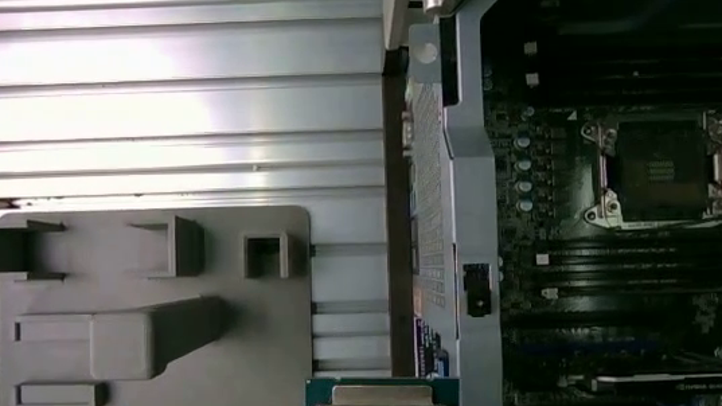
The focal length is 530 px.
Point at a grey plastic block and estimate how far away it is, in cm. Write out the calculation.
Location: (36, 397)
Endpoints: (16, 397), (105, 397)
Span in the image = 105 - 16 = 89 px
Actual span ≈ 5.9 cm
Distance from the camera = focal length × actual span / span in the image = 530 × 5.9 / 89 = 35.1 cm
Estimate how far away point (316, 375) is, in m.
0.366
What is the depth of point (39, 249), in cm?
36.6
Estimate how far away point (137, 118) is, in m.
0.372
